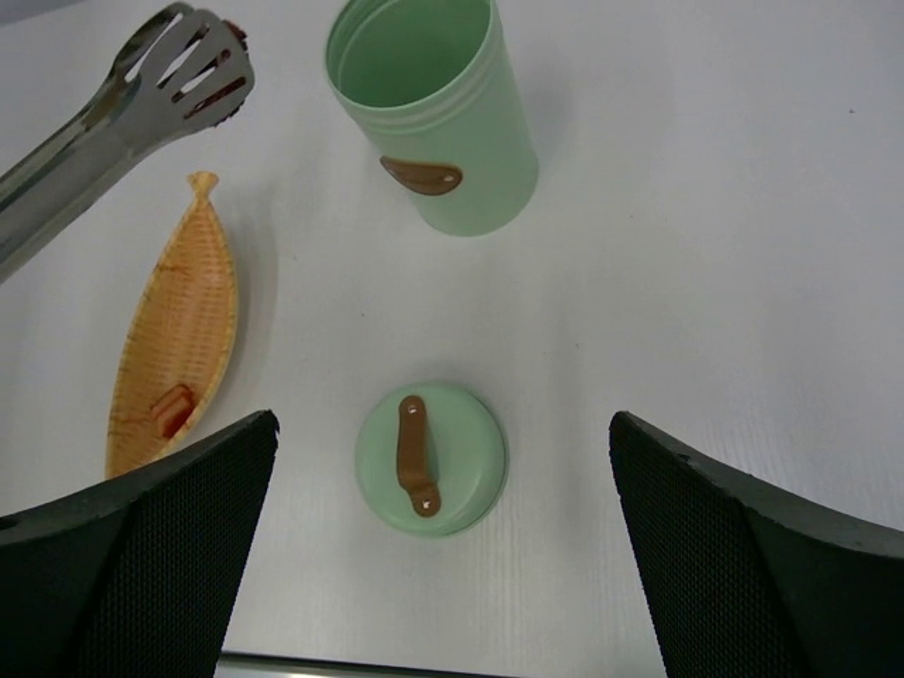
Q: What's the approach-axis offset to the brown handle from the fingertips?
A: 8.5 cm or so.
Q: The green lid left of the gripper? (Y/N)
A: N
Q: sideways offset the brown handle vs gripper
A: 2.1 cm to the left, approximately.
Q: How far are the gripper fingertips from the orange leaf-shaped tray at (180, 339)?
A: The gap is 40.9 cm.
